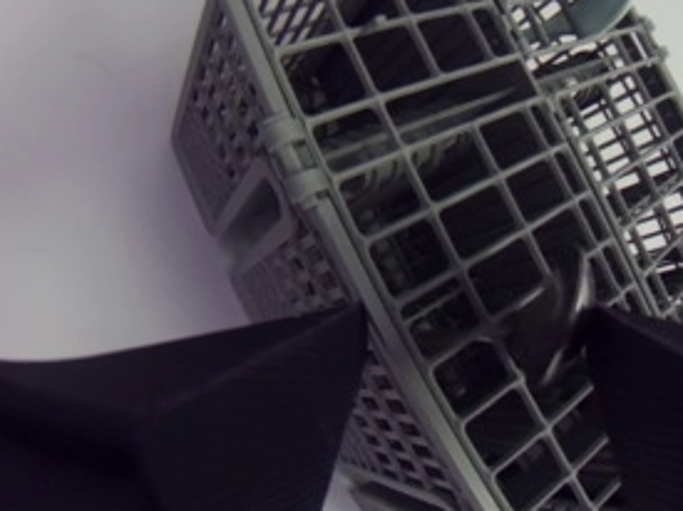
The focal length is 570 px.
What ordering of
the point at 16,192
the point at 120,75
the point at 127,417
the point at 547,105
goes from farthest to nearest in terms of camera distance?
the point at 120,75 → the point at 16,192 → the point at 547,105 → the point at 127,417

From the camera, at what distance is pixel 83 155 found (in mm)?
210

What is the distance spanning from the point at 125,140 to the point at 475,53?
14.8cm

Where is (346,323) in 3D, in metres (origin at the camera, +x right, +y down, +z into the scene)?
(0.001, 0.013, 0.110)

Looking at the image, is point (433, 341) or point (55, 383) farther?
point (433, 341)

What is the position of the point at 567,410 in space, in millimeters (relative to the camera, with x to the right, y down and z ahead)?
(52, 39, 124)

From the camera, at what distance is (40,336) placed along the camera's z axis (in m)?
0.19

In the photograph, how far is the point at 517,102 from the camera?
0.453ft

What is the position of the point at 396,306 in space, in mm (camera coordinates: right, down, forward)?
(11, 10, 115)

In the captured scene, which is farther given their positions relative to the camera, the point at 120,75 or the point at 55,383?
the point at 120,75

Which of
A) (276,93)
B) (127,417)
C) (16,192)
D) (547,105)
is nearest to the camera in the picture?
(127,417)

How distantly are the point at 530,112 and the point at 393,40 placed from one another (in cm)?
4.1

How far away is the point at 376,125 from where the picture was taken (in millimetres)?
126

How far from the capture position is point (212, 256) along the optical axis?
224 mm

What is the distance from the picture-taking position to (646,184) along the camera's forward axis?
0.15 metres

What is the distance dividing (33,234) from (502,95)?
178 mm

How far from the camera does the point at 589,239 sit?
13.8 cm

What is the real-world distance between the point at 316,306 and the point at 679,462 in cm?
10.2

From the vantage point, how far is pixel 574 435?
12.7cm

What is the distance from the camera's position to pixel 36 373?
0.193 feet

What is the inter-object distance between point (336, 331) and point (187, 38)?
0.603ft

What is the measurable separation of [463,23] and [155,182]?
0.14m

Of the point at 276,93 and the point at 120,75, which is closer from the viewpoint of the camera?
the point at 276,93
